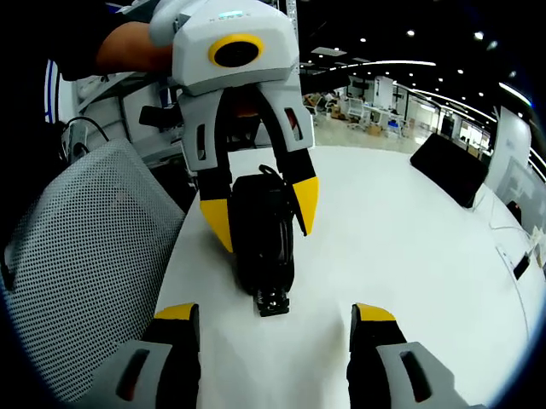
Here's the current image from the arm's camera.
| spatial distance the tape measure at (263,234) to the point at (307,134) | 8.0 cm |
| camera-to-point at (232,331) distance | 12.7 cm |
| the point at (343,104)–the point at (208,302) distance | 492.8 cm |
